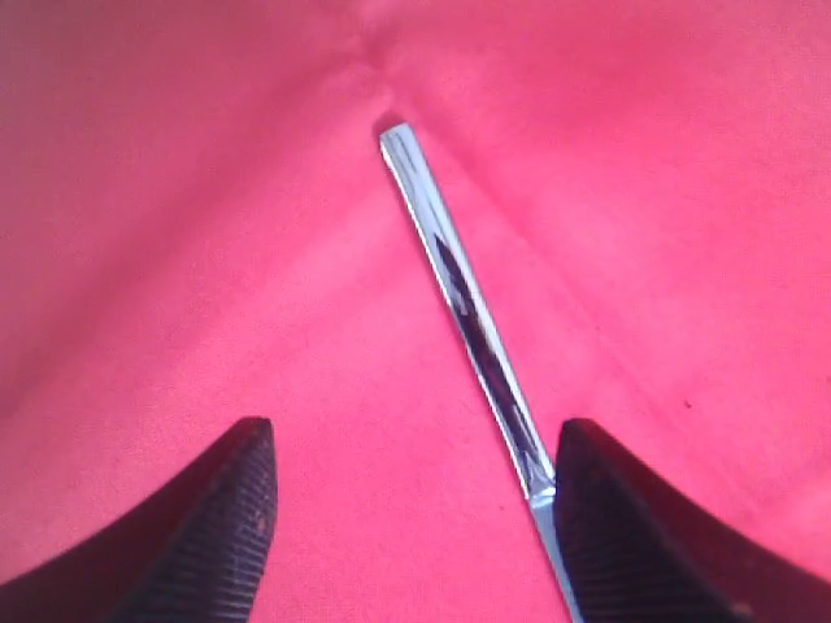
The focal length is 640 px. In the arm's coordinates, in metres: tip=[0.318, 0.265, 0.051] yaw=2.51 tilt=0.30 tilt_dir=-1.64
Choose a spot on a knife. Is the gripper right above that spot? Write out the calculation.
Knife: at (468, 326)
Spot straight below the gripper: (443, 375)
Offset right in the image ≈ 0.007 m
Offset up in the image ≈ 0.014 m
Image right, in the arm's axes = (cos(yaw), sin(yaw)) = (cos(2.51), sin(2.51)) = (-0.807, 0.590)
Image up, in the arm's axes = (-sin(yaw), cos(yaw)) = (-0.590, -0.807)
Move = offset right × image right + offset up × image up = 0.007 × (-0.807, 0.590) + 0.014 × (-0.590, -0.807) = (-0.014, -0.007) m
New position = tip + move = (0.318, 0.265) + (-0.014, -0.007) = (0.304, 0.258) m
Distance to move = √((-0.014)² + (-0.007)²) = 0.016 m
Lined up (within 0.02 m)? 0.016 < 0.02, so yes
